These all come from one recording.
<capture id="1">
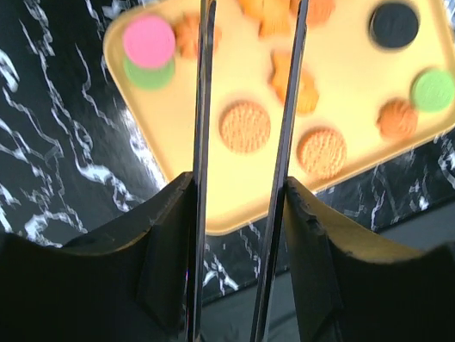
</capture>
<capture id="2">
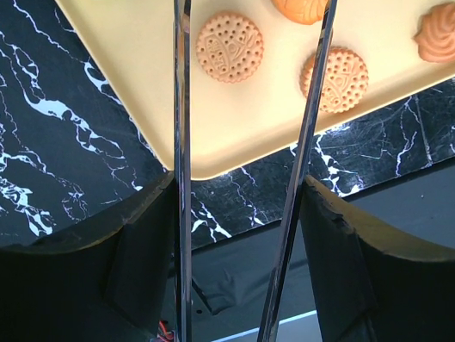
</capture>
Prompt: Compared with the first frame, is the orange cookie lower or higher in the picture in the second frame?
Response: higher

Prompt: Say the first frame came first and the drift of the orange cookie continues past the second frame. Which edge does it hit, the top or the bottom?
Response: the top

